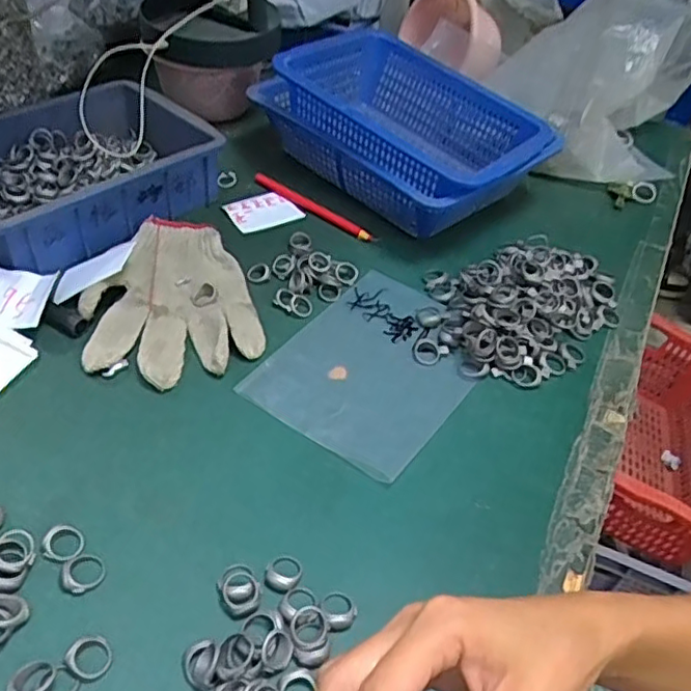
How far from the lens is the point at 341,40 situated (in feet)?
2.612

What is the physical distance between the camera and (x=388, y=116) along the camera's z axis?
32.72 inches

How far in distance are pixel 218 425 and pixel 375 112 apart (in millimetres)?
520

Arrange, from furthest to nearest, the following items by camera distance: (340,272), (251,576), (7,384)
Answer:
(340,272) → (7,384) → (251,576)

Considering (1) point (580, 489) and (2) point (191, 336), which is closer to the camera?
(1) point (580, 489)

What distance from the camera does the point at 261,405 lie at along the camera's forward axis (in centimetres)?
50.0

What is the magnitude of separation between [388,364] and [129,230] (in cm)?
28.8

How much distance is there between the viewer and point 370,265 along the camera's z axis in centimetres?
64.0

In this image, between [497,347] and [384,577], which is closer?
[384,577]

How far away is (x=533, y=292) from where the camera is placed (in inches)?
22.77

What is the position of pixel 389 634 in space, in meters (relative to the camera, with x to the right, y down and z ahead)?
(0.018, 0.120, 0.268)

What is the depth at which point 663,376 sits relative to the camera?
4.195 feet

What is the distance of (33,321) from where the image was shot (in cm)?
52.6

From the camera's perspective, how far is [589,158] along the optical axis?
789 millimetres

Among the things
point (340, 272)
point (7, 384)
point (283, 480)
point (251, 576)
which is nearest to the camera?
point (251, 576)

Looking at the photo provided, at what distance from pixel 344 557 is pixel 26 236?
1.246ft

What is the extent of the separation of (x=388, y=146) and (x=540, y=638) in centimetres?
48.9

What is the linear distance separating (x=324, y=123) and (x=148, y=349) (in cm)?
32.1

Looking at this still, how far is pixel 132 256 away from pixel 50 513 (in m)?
0.261

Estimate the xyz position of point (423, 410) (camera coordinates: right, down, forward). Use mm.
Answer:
(62, 51, 513)

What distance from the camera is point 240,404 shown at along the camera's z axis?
498 mm

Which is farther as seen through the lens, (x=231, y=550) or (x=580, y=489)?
(x=580, y=489)

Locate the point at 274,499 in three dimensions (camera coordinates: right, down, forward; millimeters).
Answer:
(-48, 104, 437)
